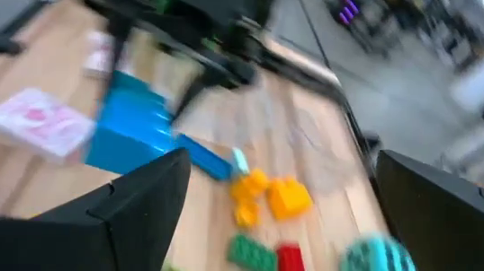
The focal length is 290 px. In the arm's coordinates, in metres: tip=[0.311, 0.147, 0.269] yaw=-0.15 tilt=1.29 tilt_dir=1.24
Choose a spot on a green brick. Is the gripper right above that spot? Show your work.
Green brick: pixel (250, 254)
Going straight down, the gripper lands: below the image
Gap right in the image ≈ 0.143 m
Gap up in the image ≈ 0.100 m
Image right, in the arm's axes = (cos(yaw), sin(yaw)) = (cos(-0.15), sin(-0.15)) = (0.989, -0.149)
Image up, in the arm's axes = (-sin(yaw), cos(yaw)) = (0.149, 0.989)
Move = gap right * image right + gap up * image up = 0.143 * (0.989, -0.149) + 0.100 * (0.149, 0.989) = (0.156, 0.078) m
New position = tip + move = (0.311, 0.147) + (0.156, 0.078) = (0.467, 0.225) m
Length of the move = sqrt(0.156^2 + 0.078^2) = 0.174 m
Lined up (within 0.02 m)? 0.174 >= 0.02, so no
